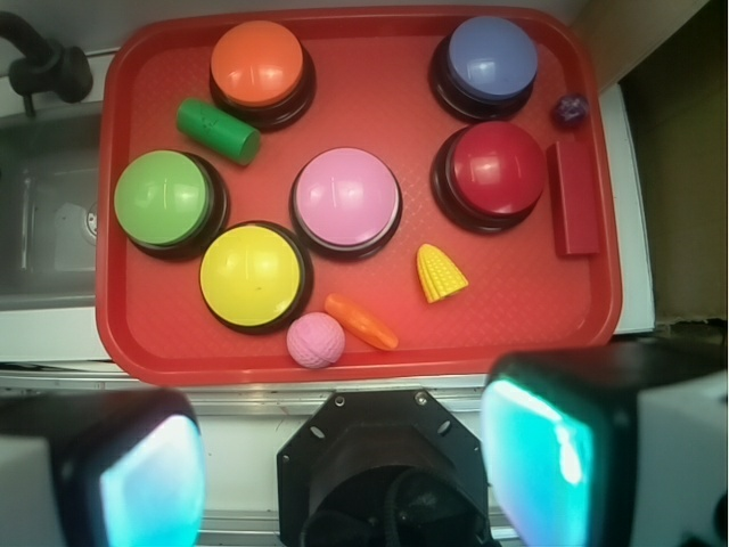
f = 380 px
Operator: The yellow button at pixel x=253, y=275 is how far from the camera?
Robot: about 253 millimetres
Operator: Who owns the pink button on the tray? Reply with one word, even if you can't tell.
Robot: Unknown
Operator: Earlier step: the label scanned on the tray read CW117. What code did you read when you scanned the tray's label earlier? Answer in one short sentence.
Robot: The tray's label read CW117.
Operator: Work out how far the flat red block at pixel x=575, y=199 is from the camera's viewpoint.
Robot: about 284 millimetres
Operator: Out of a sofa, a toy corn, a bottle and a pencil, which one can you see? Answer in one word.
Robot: Corn
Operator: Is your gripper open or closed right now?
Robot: My gripper is open.
